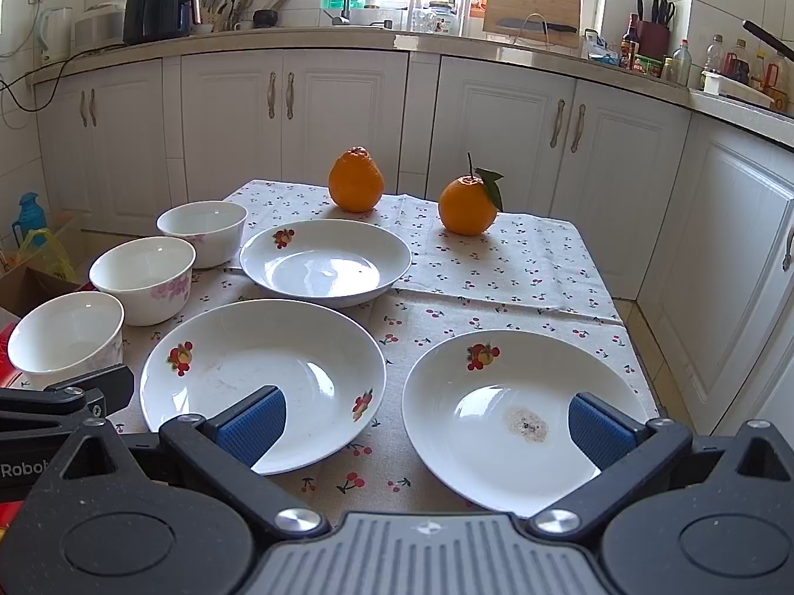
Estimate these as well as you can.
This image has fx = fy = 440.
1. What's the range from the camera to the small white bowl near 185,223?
Roughly 47.4 centimeters.
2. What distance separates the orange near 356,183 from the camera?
Roughly 61.1 centimeters.
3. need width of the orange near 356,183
Roughly 8.0 centimeters.
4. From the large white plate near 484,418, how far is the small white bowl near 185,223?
Roughly 41.2 centimeters.
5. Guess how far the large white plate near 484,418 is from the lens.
Roughly 32.0 centimeters.
